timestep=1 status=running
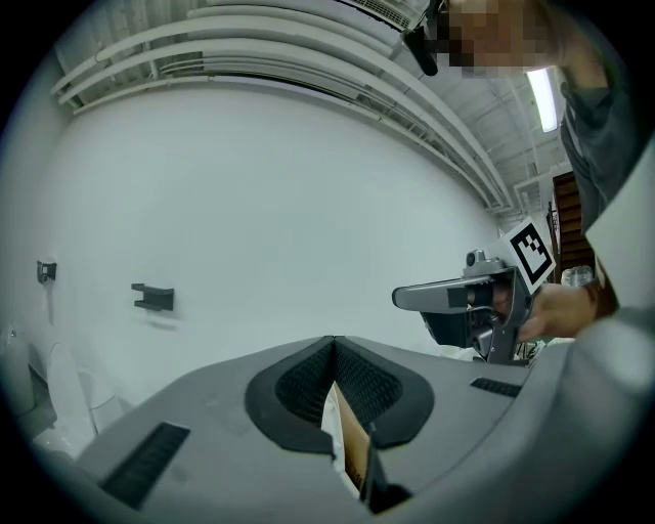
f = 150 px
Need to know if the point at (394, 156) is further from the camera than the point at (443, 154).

no

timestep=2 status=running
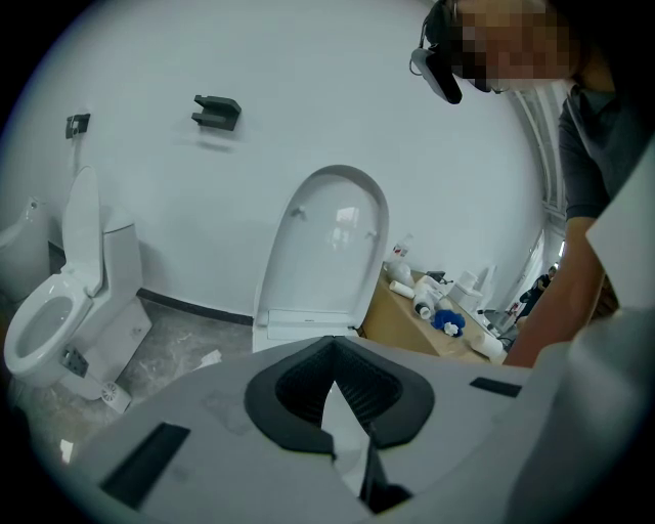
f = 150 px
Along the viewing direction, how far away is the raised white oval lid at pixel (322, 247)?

46.6 centimetres

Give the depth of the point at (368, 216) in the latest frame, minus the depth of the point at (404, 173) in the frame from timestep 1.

-59.2 centimetres

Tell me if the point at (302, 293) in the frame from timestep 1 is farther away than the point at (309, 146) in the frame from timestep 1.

no

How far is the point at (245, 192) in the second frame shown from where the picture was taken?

55.6 centimetres

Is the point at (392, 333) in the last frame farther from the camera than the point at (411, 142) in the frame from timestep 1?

no

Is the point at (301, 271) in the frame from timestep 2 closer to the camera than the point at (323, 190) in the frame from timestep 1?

yes

